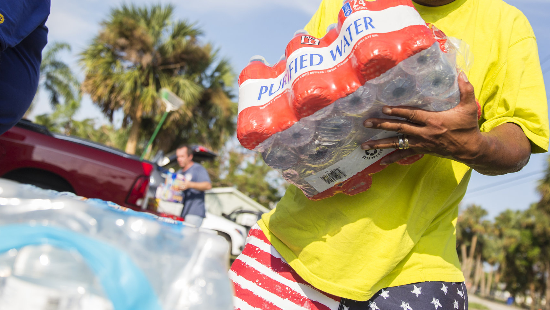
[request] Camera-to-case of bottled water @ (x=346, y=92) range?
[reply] 96.2 cm
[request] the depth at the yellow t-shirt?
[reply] 111.7 cm
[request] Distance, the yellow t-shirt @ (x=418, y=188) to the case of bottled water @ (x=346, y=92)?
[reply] 28.9 cm
